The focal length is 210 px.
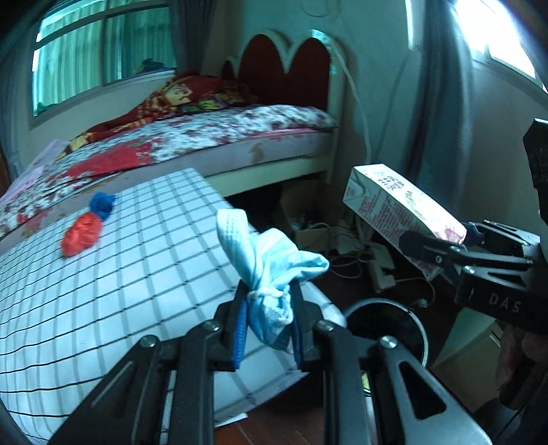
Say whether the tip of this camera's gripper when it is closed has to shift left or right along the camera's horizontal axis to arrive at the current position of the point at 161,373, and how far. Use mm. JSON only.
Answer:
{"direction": "left", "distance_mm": 39}

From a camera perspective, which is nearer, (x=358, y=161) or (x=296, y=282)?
(x=296, y=282)

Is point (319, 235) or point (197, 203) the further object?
point (319, 235)

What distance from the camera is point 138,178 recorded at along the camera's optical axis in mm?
512

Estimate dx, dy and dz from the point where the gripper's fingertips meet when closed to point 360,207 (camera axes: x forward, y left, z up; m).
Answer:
(0.028, -0.076, 0.056)

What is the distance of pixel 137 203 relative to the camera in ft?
1.289

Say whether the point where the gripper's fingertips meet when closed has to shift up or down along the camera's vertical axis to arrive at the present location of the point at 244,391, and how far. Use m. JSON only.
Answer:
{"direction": "down", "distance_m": 0.106}

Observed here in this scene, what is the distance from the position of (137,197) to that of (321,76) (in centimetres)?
95.0

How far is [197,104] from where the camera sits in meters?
1.113

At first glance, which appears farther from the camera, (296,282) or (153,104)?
(153,104)

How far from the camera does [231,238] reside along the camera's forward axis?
4.08 inches

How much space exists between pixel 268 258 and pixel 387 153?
0.766 m

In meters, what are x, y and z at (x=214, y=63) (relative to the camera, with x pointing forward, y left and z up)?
(1.460, 0.501, 1.616)

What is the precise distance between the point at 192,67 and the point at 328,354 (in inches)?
85.41

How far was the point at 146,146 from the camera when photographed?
51.9 centimetres

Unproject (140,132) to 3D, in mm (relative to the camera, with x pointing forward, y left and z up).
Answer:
(716, 554, 440)

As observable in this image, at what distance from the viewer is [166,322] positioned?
0.192 m

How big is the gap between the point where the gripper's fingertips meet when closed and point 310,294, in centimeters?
10.2

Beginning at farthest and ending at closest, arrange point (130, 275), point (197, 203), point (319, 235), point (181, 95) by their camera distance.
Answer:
point (181, 95)
point (319, 235)
point (197, 203)
point (130, 275)

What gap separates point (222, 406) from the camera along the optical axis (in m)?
0.137

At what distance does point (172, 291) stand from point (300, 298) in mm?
186

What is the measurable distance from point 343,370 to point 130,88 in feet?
7.112

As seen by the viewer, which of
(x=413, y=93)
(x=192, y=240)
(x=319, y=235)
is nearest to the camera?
(x=192, y=240)

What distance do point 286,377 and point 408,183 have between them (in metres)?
0.211

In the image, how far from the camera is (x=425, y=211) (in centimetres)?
12.6

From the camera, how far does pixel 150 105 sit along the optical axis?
1.155 metres

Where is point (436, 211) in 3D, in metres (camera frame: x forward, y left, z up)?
(0.128, -0.137, 0.018)
